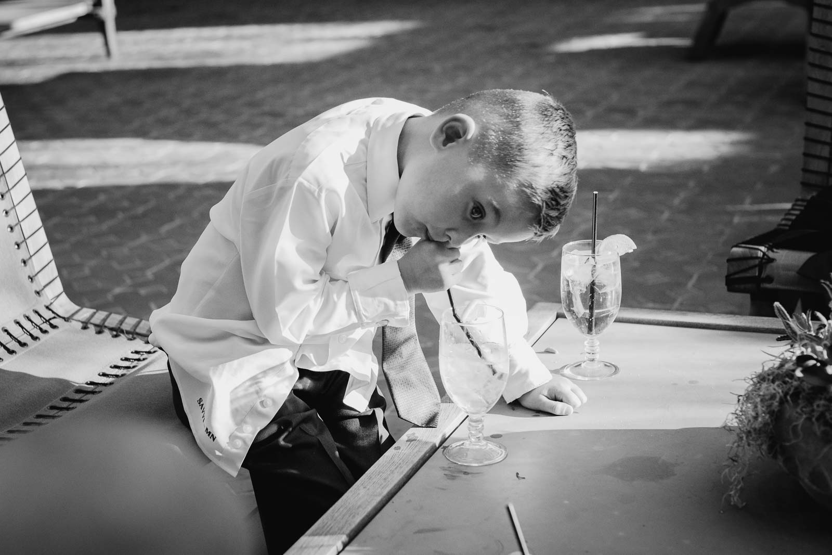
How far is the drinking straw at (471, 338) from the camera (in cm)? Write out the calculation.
Endpoints: (446, 290), (493, 373)
Real span ≈ 13.6 cm
Span in the image = √((493 − 446)² + (373 − 290)²) = 95 px
Focal length ≈ 940 px
Depth = focal length × real span / span in the image = 940 × 13.6 / 95 = 134.6 cm
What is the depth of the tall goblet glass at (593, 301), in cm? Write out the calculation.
Endpoints: (590, 240), (589, 380)
Real span ≈ 23.9 cm
Span in the image = √((590 − 589)² + (380 − 240)²) = 140 px
Depth = focal length × real span / span in the image = 940 × 23.9 / 140 = 160.5 cm
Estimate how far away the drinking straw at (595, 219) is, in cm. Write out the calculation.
Endpoints: (595, 191), (594, 254)
Real span ≈ 10.8 cm
Span in the image = √((595 − 594)² + (254 − 191)²) = 63 px
Depth = focal length × real span / span in the image = 940 × 10.8 / 63 = 161.1 cm
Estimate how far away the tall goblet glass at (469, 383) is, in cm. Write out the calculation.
Endpoints: (473, 301), (473, 466)
Real span ≈ 23.7 cm
Span in the image = 466 − 301 = 165 px
Depth = focal length × real span / span in the image = 940 × 23.7 / 165 = 135.0 cm
